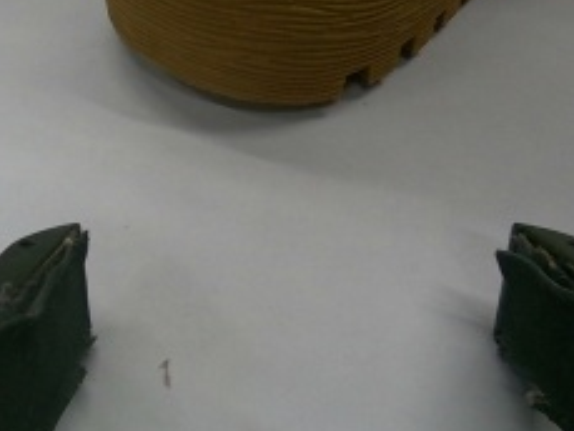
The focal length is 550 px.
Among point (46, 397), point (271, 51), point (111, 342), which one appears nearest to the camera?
point (46, 397)

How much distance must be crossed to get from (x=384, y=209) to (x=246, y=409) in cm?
5.4

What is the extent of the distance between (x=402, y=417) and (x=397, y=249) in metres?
0.036

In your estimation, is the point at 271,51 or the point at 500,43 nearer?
the point at 271,51

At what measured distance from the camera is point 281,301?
10.9cm

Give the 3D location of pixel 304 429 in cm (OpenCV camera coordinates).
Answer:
(0.3, 3.7, 9.5)

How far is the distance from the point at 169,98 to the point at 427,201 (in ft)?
0.231

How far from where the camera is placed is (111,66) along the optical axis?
0.490 ft

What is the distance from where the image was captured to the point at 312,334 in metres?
0.105

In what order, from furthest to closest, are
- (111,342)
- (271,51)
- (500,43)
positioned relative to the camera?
(500,43) > (271,51) > (111,342)

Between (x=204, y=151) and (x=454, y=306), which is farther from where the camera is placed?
(x=204, y=151)

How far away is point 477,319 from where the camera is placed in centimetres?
11.0

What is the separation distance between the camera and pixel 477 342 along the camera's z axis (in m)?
0.107

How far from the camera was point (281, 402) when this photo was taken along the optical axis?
97mm

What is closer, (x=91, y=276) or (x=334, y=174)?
(x=91, y=276)

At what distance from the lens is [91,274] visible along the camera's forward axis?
0.110m

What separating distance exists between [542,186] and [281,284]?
67mm

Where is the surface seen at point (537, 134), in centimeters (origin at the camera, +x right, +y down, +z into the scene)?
(6.2, -2.0, 14.2)

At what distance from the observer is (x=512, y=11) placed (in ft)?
0.570

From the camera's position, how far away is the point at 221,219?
120 millimetres

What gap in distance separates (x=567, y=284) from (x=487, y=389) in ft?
0.109

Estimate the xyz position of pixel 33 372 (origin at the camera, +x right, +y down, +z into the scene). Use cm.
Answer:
(-3.2, 2.0, 6.7)

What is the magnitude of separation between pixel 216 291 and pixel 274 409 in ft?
0.086
